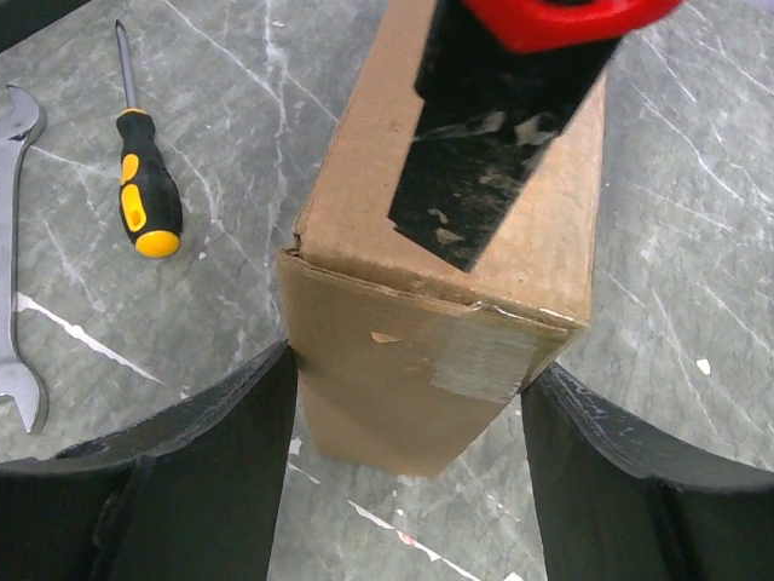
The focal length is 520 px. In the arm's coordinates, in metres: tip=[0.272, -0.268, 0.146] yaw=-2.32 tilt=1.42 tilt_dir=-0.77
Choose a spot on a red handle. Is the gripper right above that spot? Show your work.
Red handle: at (533, 24)
Spot straight below the gripper: (383, 459)
Error right in the image ≈ -0.001 m
Error up in the image ≈ -0.016 m, after correcting for the viewing angle (in raw pixels, the point is above the landing spot)
Image right, in the arm's axes = (cos(yaw), sin(yaw)) = (cos(-2.32), sin(-2.32)) = (-0.681, -0.732)
Image up, in the arm's axes = (-sin(yaw), cos(yaw)) = (0.732, -0.681)
Move = error right × image right + error up × image up = -0.001 × (-0.681, -0.732) + (-0.016) × (0.732, -0.681) = (-0.011, 0.012) m
New position = tip + move = (0.272, -0.268) + (-0.011, 0.012) = (0.261, -0.256) m
Distance to move = √((-0.011)² + 0.012²) = 0.016 m
Lined up (within 0.02 m)? 0.016 < 0.02, so yes
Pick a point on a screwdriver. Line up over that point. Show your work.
Screwdriver: at (149, 196)
Spot straight below the gripper: (383, 459)
Error right in the image ≈ -0.134 m
Error up in the image ≈ 0.120 m
Image right, in the arm's axes = (cos(yaw), sin(yaw)) = (cos(-2.32), sin(-2.32)) = (-0.681, -0.732)
Image up, in the arm's axes = (-sin(yaw), cos(yaw)) = (0.732, -0.681)
Move = error right × image right + error up × image up = -0.134 × (-0.681, -0.732) + 0.120 × (0.732, -0.681) = (0.179, 0.016) m
New position = tip + move = (0.272, -0.268) + (0.179, 0.016) = (0.451, -0.252) m
Distance to move = √(0.179² + 0.016²) = 0.180 m
Lined up before the move (within 0.02 m)? 0.180 ≥ 0.02, so no
